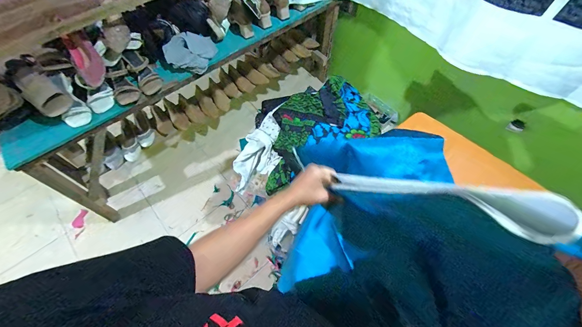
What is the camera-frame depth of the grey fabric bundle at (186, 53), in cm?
103.0
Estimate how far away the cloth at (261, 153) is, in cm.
96.2
